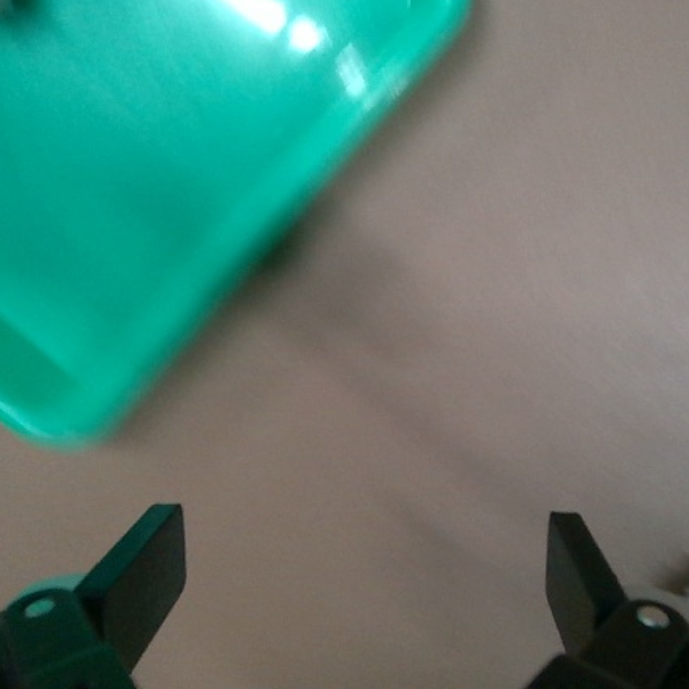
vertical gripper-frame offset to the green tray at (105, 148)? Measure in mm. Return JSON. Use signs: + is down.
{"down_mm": -120}
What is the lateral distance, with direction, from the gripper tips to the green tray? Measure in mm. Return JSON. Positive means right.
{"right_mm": -108}
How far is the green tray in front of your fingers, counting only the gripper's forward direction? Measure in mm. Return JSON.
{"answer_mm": 87}
